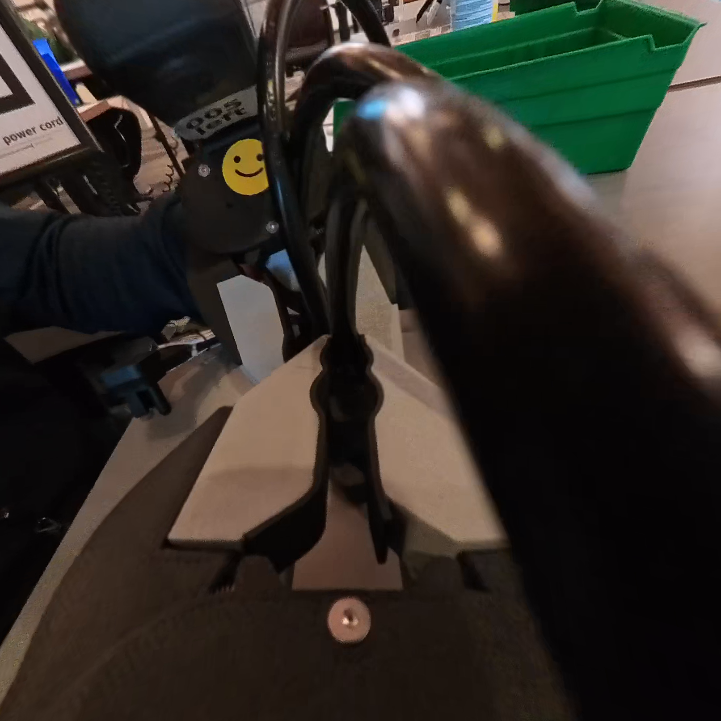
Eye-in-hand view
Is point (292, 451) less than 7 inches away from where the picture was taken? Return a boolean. True
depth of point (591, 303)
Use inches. 1.3 inches
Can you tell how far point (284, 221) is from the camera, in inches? 4.8 inches
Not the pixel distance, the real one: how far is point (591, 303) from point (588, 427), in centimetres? 1.1 centimetres
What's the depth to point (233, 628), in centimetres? 4.7 centimetres
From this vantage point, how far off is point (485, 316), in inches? 1.4 inches
